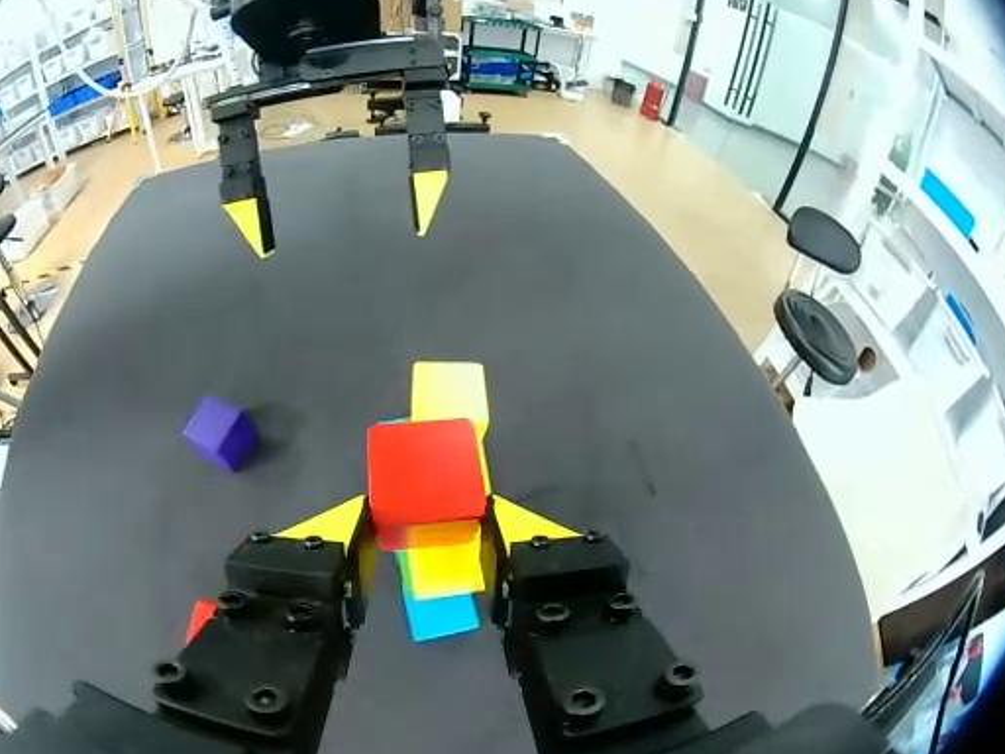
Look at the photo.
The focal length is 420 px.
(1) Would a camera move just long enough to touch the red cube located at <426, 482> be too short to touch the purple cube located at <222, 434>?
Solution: yes
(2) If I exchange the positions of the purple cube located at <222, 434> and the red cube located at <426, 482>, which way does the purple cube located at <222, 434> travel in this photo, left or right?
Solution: right
